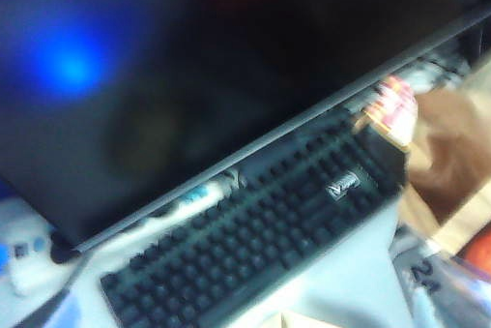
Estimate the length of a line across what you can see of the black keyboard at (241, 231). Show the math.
Real size ≈ 12.6 cm
Edge pixels: (221, 201), (277, 283)
Size in pixels = √((277 − 221)² + (283 − 201)²) = 99 px
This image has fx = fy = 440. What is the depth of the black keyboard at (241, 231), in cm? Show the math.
Depth = focal length × real size / size in pixels = 440 × 12.6 / 99 = 56.0 cm
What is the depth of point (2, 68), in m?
0.269
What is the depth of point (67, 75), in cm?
29.9
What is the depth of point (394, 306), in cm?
52.9
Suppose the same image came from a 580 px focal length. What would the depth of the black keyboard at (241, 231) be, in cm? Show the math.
Depth = focal length × real size / size in pixels = 580 × 12.6 / 99 = 73.8 cm
